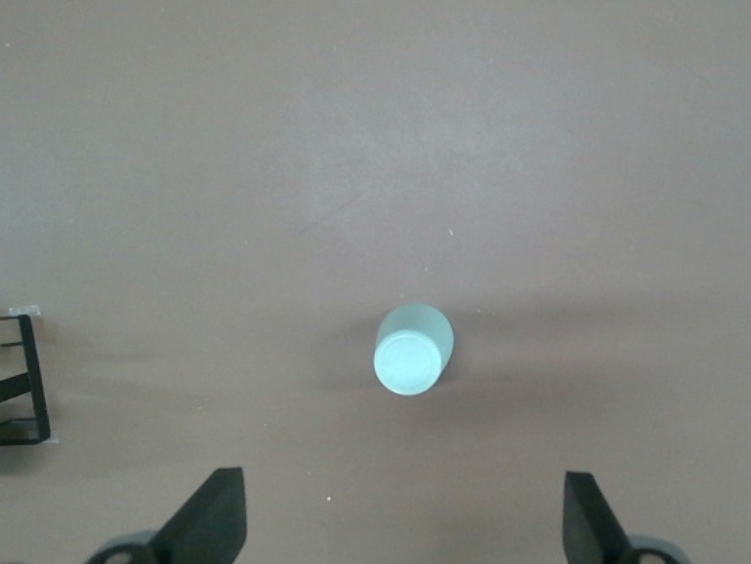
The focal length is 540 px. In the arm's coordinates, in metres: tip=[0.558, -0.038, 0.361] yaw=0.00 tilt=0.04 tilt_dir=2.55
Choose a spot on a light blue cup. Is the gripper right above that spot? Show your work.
Light blue cup: at (416, 337)
Spot straight below the gripper: (442, 316)
Gap right in the picture ≈ -0.020 m
Gap up in the picture ≈ -0.007 m
Picture right, in the arm's axes = (cos(yaw), sin(yaw)) = (cos(0.00), sin(0.00)) = (1.000, 0.000)
Picture up, in the arm's axes = (-sin(yaw), cos(yaw)) = (0.000, 1.000)
Move = gap right · picture right + gap up · picture up = -0.020 · (1.000, 0.000) + (-0.007) · (0.000, 1.000) = (-0.020, -0.007) m
Goal = tip + move = (0.558, -0.038) + (-0.020, -0.007) = (0.538, -0.045) m
Length of the move = √((-0.020)² + (-0.007)²) = 0.021 m
Lined up (within 0.02 m)? 0.021 ≥ 0.02, so no
